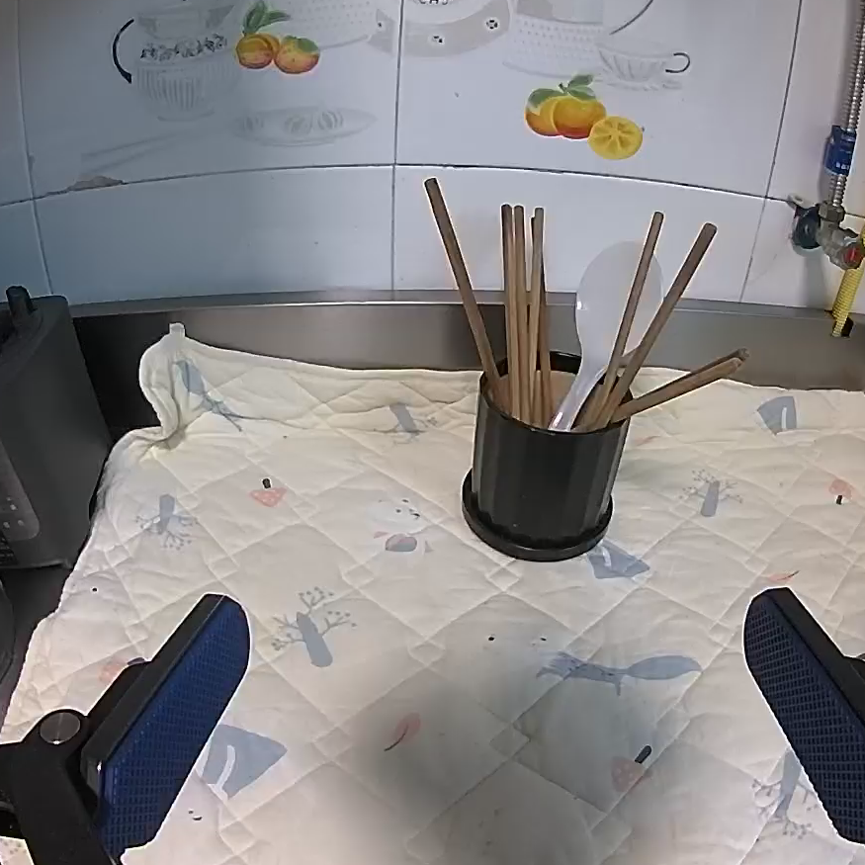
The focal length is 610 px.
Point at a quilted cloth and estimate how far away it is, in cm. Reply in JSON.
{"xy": [478, 783], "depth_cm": 28.3}
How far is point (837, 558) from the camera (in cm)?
43.5
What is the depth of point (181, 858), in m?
0.219
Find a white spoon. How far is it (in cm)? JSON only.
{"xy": [610, 274], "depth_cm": 43.5}
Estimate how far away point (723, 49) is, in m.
0.413
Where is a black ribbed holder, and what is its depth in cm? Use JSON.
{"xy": [539, 488], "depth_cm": 39.0}
